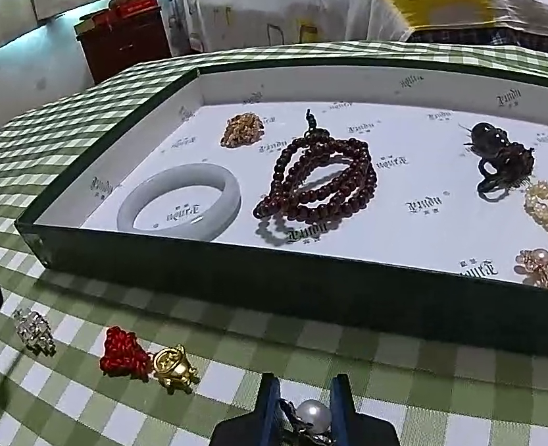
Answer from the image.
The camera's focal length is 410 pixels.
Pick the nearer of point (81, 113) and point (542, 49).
I'd say point (81, 113).
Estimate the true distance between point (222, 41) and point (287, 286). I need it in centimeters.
That's roughly 143.5 centimeters.
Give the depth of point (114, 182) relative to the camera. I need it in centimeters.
Roughly 25.9 centimeters from the viewpoint.
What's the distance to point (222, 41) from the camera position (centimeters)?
Roughly 138.1 centimeters.
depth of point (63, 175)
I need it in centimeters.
21.8 centimeters from the camera.
